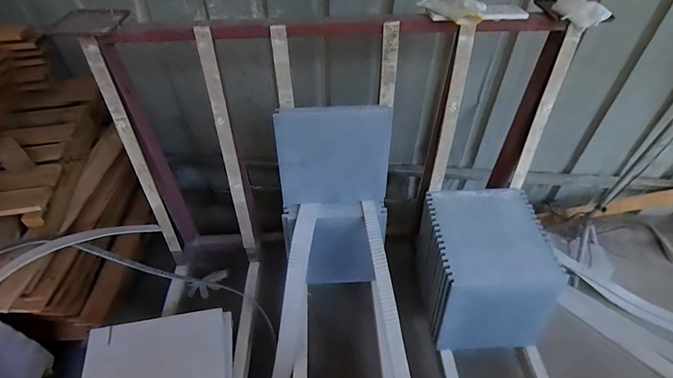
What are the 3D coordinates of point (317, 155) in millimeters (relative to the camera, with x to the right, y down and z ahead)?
(-56, -98, 1061)

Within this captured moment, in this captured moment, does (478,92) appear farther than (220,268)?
No

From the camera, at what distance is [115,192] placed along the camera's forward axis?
4.109 ft

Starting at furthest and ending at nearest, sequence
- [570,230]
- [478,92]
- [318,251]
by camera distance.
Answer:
1. [570,230]
2. [478,92]
3. [318,251]

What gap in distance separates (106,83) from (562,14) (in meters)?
1.121

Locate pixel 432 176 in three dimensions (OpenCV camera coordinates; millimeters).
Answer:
(294, -40, 1115)

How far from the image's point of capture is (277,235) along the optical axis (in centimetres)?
145.2

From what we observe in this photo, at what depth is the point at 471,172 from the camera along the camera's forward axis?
1.529 meters

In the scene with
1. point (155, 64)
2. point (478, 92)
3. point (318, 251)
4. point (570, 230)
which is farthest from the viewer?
point (570, 230)

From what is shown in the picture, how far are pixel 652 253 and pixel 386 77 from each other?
1437 millimetres

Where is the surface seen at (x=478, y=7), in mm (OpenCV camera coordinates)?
(317, -407, 813)

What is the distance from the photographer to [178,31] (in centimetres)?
83.3

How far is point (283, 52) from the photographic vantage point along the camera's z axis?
85.7cm

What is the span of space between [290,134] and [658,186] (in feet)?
5.210

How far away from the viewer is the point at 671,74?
1215mm

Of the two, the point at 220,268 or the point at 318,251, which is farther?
the point at 220,268

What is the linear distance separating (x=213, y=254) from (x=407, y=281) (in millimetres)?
779

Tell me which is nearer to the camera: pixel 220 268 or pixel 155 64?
pixel 155 64

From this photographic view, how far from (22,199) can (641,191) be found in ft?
7.541

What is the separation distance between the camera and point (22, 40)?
133.4 cm

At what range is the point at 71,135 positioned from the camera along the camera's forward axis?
1.281 meters

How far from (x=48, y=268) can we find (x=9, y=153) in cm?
45.1

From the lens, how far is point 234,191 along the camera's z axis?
3.743 ft
